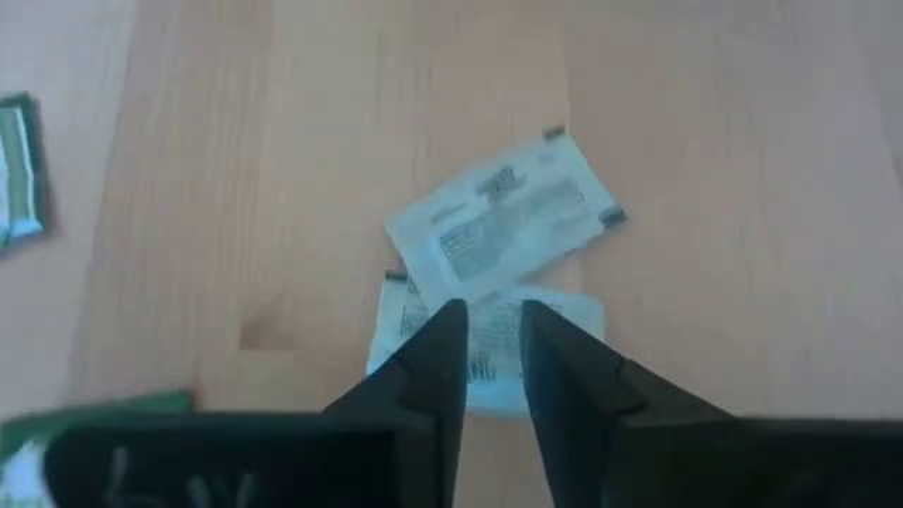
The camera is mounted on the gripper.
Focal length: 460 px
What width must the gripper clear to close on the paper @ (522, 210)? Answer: 3.5 centimeters
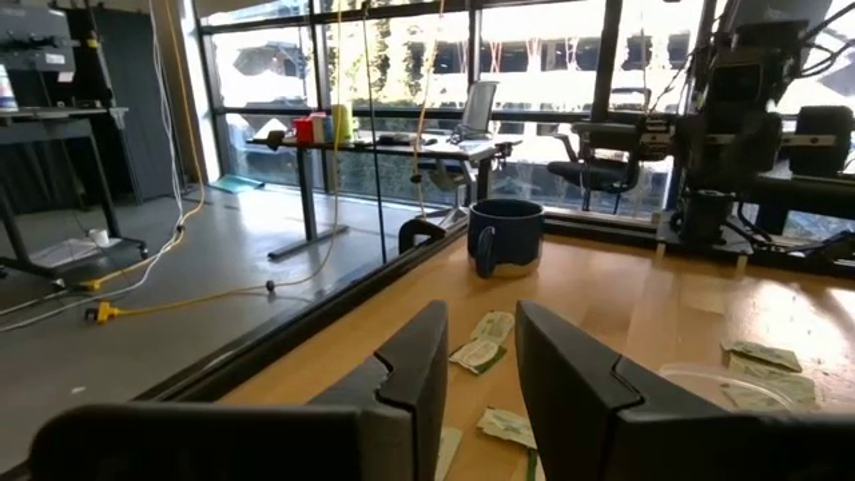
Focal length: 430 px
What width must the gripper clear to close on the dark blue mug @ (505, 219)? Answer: 10.0 centimeters
